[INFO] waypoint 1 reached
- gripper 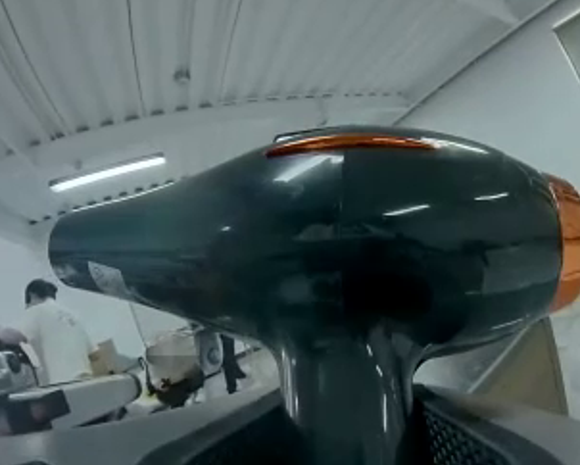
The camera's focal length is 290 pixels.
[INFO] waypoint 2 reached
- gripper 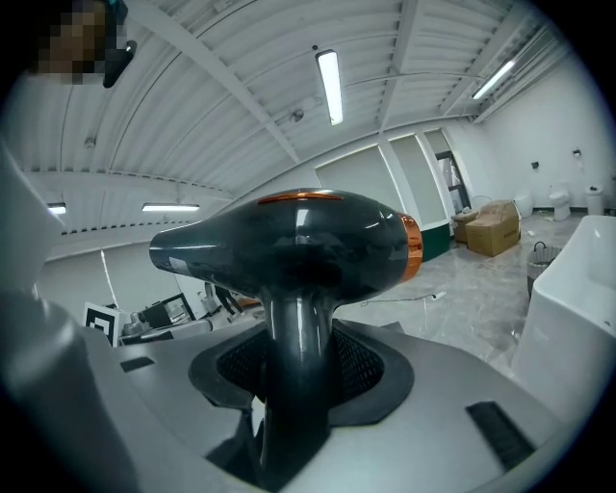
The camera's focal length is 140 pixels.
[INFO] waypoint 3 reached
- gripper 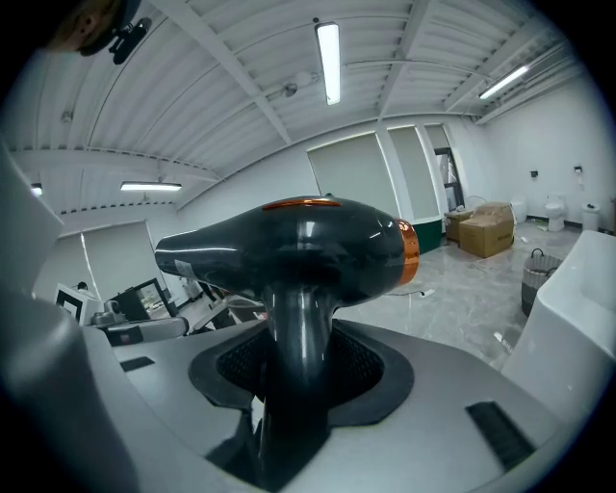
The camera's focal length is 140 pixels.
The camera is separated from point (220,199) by 10.7 ft.
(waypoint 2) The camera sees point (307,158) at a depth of 9.1 ft.
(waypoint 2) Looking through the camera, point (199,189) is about 7.9 ft away.
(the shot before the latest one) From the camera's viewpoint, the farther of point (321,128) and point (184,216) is point (184,216).
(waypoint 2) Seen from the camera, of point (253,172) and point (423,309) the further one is point (253,172).
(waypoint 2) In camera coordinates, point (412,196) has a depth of 8.4 ft.
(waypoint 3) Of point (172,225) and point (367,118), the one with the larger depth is point (172,225).
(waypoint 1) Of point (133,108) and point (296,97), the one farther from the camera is point (296,97).
